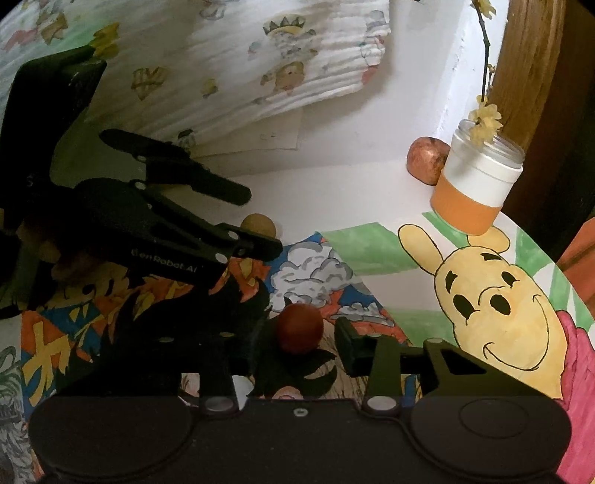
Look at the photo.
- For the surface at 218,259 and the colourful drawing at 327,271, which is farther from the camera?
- That would be the colourful drawing at 327,271.
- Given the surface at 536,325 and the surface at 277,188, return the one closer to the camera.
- That would be the surface at 536,325.
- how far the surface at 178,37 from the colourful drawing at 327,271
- Somewhere around 22.5 centimetres.
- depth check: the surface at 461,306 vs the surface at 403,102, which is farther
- The surface at 403,102, it's more distant.
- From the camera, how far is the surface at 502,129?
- Its depth is about 24.5 centimetres.
